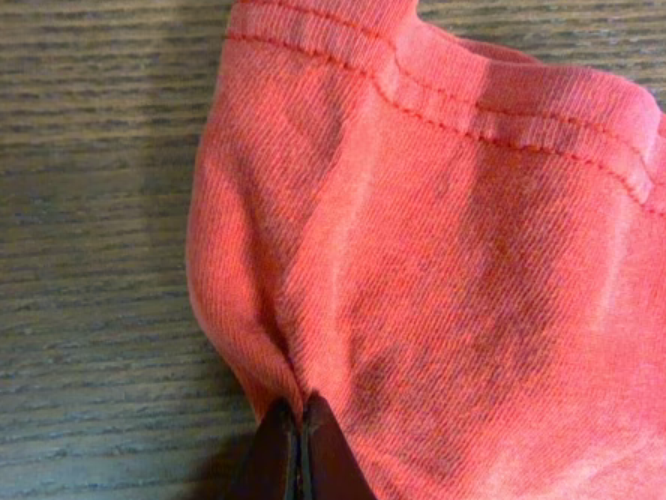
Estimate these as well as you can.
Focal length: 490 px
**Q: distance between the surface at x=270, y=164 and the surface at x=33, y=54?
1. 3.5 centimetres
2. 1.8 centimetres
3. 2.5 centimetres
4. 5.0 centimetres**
4

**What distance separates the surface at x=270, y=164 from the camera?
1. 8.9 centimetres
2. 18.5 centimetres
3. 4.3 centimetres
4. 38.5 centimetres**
1

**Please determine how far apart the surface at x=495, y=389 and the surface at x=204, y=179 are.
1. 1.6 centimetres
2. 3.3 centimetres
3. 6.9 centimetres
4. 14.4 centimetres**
3

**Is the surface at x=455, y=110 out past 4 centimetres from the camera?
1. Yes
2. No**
1

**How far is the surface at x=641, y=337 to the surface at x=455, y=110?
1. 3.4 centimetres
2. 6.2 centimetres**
2

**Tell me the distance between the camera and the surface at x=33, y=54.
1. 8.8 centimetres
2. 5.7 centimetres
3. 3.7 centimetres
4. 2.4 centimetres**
1

